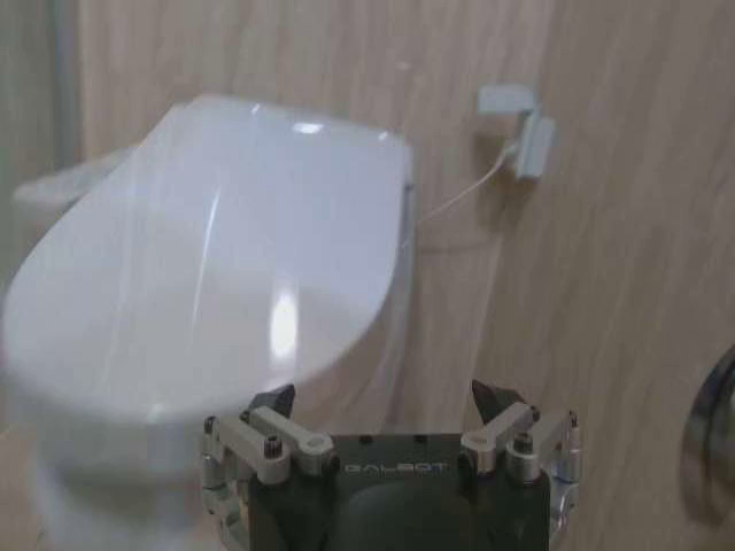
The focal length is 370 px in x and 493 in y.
Give me the range from the camera to the point at (469, 261).
[A] 174 centimetres
[B] 351 centimetres
[C] 87 centimetres
=> C
How far is the point at (561, 386) from me, looking through this camera?
[A] 7 centimetres
[B] 30 centimetres
[C] 62 centimetres
[D] 15 centimetres
=> C
Depth ordering question: the point at (667, 241) in front of the point at (532, 305) relative to the camera?
[A] No
[B] Yes
=> B
What's the depth of the point at (713, 426) in this frame?
[A] 8 centimetres
[B] 72 centimetres
[C] 17 centimetres
[D] 35 centimetres
=> D
Distance, the point at (561, 386) to the point at (713, 426)?
[A] 27 centimetres
[B] 40 centimetres
=> A
From the camera, how far is the point at (542, 172)?
[A] 112 centimetres
[B] 160 centimetres
[C] 78 centimetres
[D] 54 centimetres
=> C
